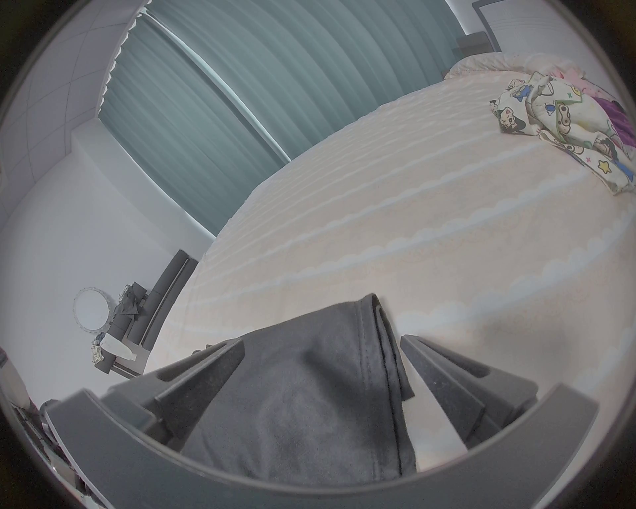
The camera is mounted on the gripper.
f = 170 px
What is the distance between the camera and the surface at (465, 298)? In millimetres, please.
Roughly 93 millimetres

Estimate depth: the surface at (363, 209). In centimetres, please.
Roughly 22.7 centimetres

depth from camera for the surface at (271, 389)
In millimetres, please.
Roughly 113 millimetres

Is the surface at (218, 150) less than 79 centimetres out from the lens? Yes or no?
No

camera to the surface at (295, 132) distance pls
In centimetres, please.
Roughly 118.1 centimetres

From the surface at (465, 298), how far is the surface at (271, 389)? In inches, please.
Roughly 6.3 inches

